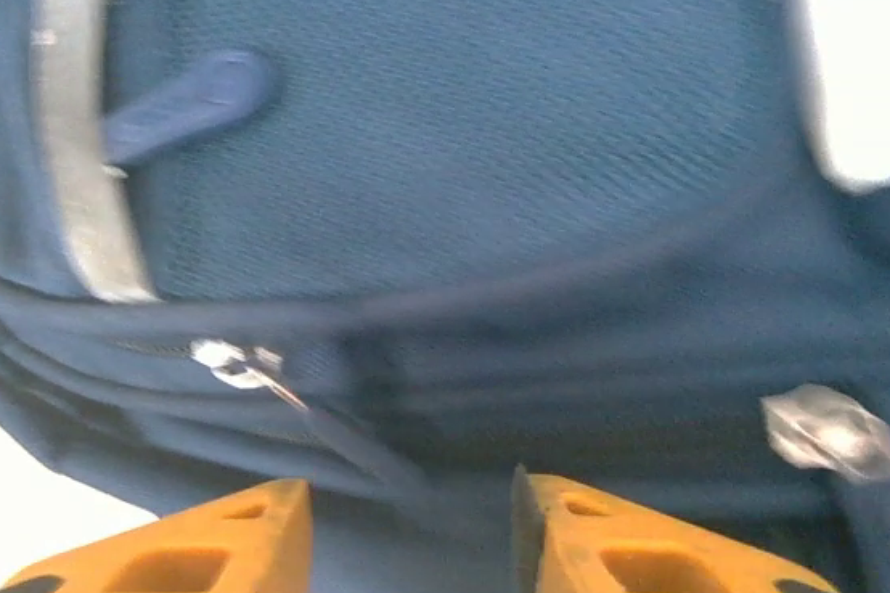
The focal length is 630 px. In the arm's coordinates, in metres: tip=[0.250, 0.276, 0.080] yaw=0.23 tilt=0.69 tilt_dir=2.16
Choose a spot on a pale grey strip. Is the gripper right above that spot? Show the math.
Pale grey strip: at (81, 139)
Going straight down, the gripper lands at: (445, 490)
Gap right in the image: about -0.052 m
Gap up in the image: about 0.057 m
Image right, in the arm's axes = (cos(yaw), sin(yaw)) = (cos(0.23), sin(0.23)) = (0.974, 0.228)
Image up, in the arm's axes = (-sin(yaw), cos(yaw)) = (-0.228, 0.974)
Move = gap right * image right + gap up * image up = -0.052 * (0.974, 0.228) + 0.057 * (-0.228, 0.974) = (-0.064, 0.044) m
Goal = tip + move = (0.250, 0.276) + (-0.064, 0.044) = (0.186, 0.320) m
Distance to move = sqrt((-0.064)^2 + 0.044^2) = 0.078 m
Lined up (within 0.02 m)? 0.078 >= 0.02, so no
